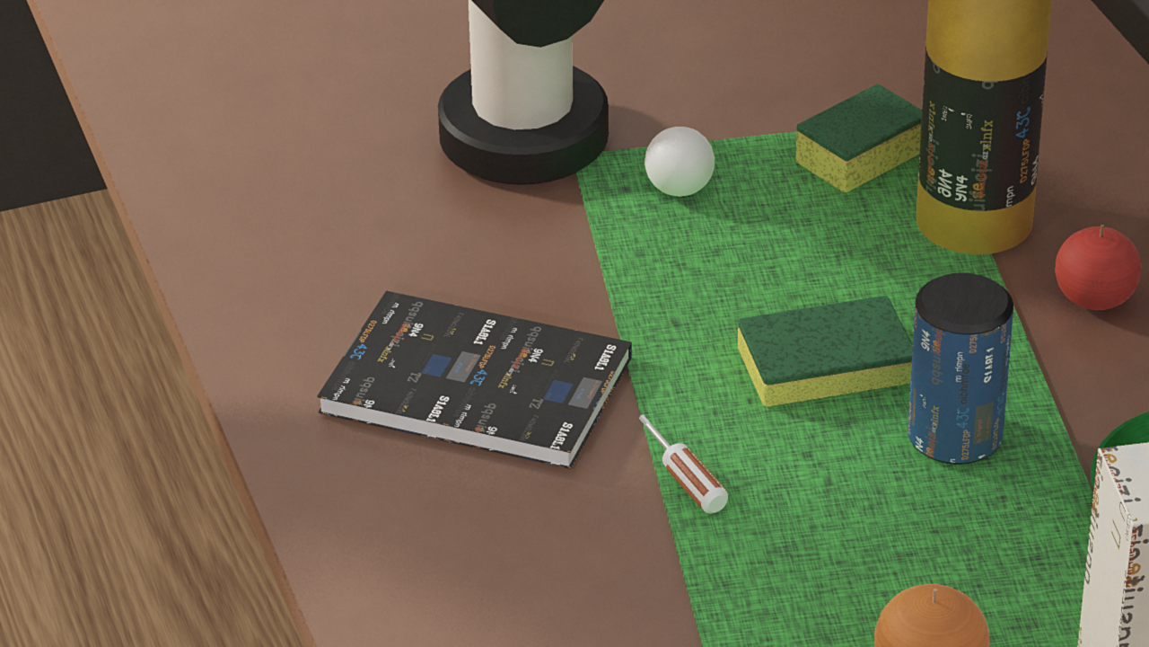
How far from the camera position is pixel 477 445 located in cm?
234.5

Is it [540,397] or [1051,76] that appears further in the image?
[1051,76]

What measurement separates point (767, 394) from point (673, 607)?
21.3 centimetres

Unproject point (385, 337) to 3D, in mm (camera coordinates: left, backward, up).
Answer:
(136, -2420, -10)

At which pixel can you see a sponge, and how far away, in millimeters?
[825, 350], 2382 millimeters

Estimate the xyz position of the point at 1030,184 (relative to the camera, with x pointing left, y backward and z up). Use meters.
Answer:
(-0.338, -2.496, 0.103)

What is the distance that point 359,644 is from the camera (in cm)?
219.4

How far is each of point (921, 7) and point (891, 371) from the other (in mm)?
506

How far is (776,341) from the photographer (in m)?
2.391

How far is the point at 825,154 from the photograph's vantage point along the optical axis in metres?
2.572

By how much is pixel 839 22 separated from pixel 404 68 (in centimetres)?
36.1

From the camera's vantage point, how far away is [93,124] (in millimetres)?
2671

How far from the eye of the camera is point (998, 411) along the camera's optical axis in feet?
7.559

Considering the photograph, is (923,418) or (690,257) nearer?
(923,418)

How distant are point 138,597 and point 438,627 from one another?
46.18 inches

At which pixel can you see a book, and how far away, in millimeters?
[476, 378], 2381 millimeters

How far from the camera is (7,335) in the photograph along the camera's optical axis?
366.0cm

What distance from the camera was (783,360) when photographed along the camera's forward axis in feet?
7.788
